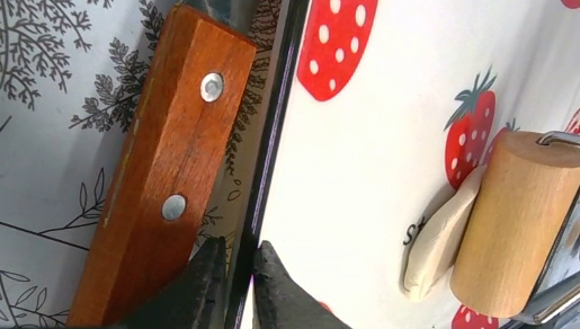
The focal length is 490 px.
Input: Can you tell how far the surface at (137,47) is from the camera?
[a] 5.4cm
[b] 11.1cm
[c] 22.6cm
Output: b
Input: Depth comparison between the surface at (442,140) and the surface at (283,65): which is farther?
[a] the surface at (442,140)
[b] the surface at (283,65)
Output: a
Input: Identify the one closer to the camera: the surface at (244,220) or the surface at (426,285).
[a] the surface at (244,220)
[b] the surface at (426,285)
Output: a
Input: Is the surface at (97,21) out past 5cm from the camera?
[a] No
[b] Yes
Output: b
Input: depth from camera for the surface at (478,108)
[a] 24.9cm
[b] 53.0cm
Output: a
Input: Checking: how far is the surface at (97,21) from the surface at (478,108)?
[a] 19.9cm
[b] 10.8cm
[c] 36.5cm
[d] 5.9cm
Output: a
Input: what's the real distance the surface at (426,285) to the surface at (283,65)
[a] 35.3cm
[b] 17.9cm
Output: b
